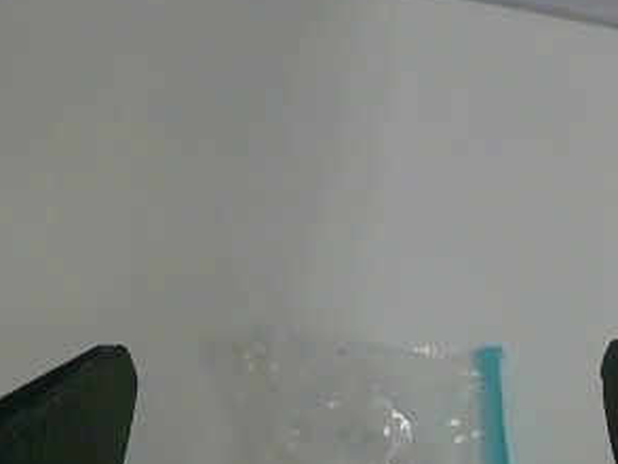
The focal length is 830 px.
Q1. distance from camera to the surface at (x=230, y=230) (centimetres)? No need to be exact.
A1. 56 cm

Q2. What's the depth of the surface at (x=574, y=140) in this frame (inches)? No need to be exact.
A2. 26 in

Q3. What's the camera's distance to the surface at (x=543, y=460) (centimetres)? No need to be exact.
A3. 49 cm

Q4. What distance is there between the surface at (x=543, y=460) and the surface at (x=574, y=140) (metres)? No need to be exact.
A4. 0.28 m

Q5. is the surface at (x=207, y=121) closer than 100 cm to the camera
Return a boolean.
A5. true

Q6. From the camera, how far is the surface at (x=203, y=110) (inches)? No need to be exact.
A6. 24 in

